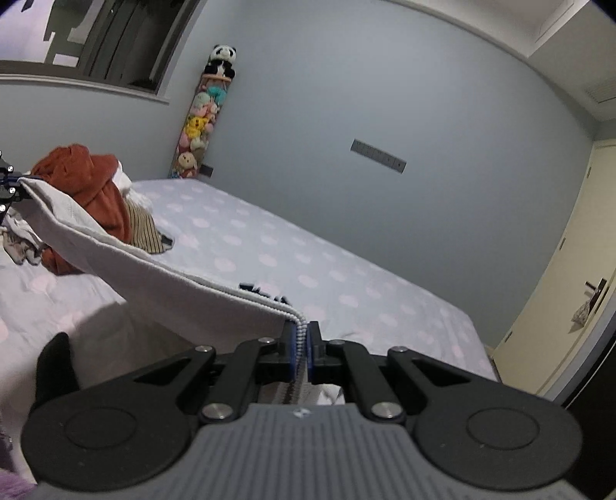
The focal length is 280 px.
farther of pixel (391, 235) and pixel (242, 309): pixel (391, 235)
sensor-to-pixel (89, 140) distance: 1.33 m
pixel (313, 232) distance from viewpoint: 2.12 m
pixel (342, 199) z distance from camera: 2.02 m
distance from pixel (313, 232) to pixel (89, 140): 1.73 m
